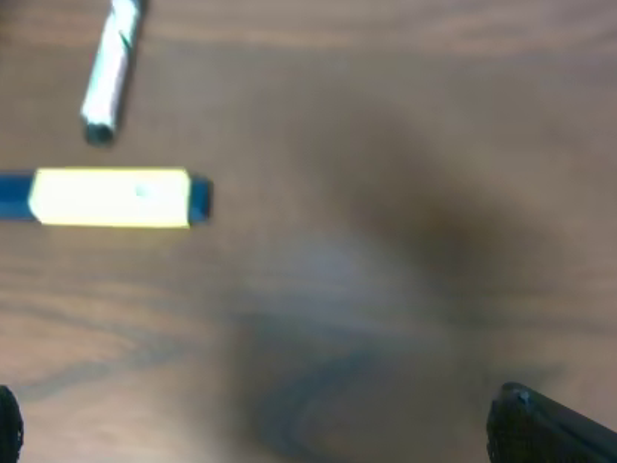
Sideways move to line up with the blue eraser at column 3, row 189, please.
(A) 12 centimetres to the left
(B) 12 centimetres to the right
(A)
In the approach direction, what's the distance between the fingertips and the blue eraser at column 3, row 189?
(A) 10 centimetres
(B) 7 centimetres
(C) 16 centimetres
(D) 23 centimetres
(C)
